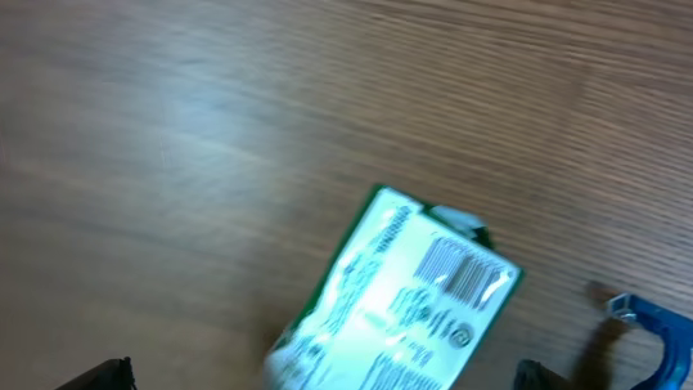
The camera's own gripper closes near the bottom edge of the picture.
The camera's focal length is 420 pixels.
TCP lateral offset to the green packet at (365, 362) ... Right by 1.4 centimetres
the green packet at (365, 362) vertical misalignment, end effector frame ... Down by 2.7 centimetres
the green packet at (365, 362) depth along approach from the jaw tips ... 3.4 centimetres
